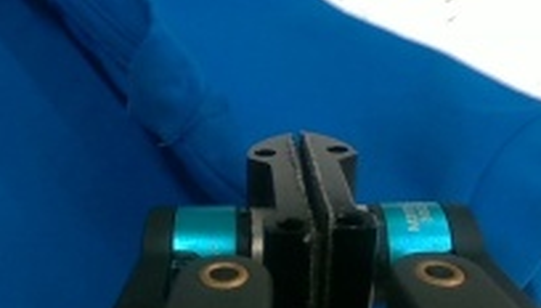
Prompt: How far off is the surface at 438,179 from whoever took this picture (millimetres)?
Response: 169

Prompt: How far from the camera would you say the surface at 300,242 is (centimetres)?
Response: 8.4

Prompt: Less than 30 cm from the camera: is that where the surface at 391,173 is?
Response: Yep

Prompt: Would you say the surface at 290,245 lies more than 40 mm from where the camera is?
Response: Yep

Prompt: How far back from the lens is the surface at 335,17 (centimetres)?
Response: 21.5

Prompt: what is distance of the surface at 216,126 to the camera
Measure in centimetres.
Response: 15.6

